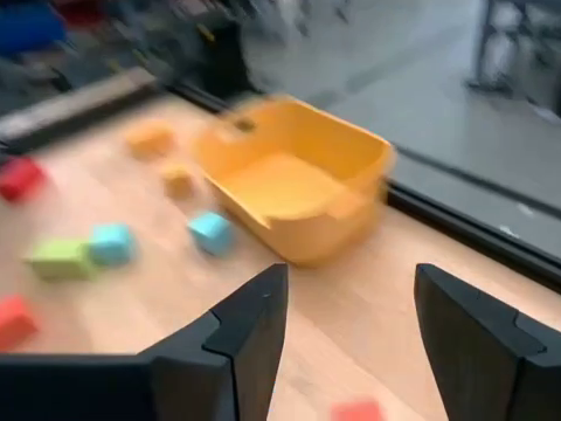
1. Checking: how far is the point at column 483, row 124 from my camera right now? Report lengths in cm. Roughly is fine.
208 cm
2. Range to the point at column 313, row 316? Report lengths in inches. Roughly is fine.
13 in
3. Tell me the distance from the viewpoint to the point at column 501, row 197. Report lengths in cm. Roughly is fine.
162 cm
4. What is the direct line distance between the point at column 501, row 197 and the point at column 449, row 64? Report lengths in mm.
1528 mm
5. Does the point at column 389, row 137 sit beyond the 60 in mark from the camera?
yep
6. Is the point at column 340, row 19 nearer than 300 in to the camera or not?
yep
